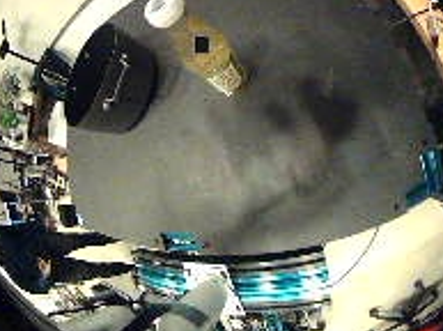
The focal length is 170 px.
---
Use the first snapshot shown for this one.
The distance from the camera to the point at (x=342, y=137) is 10 inches.
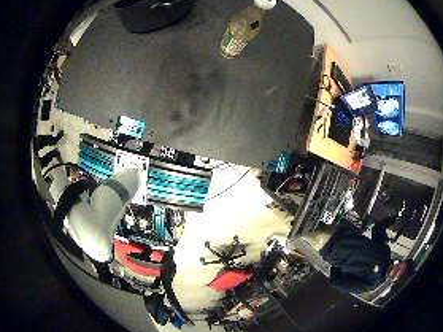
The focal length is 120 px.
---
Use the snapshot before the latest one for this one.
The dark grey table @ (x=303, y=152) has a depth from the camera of 11 inches.
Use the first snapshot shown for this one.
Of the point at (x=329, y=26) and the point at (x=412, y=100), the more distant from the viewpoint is the point at (x=329, y=26).
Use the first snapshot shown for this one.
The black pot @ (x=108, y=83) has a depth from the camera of 12 inches.
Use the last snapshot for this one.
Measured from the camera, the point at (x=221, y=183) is 50 inches away.
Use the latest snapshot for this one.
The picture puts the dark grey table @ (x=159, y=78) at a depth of 11 inches.
